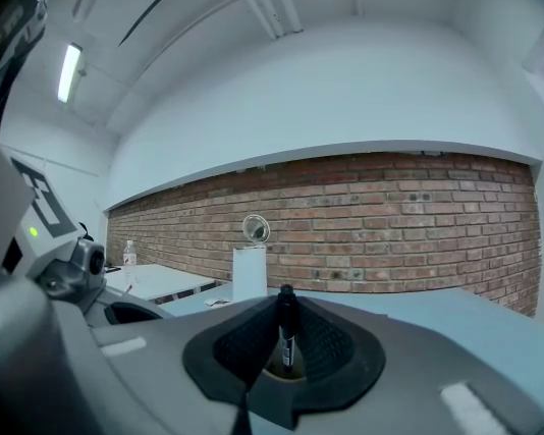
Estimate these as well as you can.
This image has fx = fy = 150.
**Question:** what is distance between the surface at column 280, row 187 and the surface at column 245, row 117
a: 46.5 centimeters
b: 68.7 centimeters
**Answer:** a

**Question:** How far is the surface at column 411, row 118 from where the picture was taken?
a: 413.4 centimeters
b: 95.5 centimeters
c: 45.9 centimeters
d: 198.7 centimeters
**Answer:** c

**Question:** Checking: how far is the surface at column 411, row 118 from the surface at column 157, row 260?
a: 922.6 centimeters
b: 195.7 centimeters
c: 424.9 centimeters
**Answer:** b

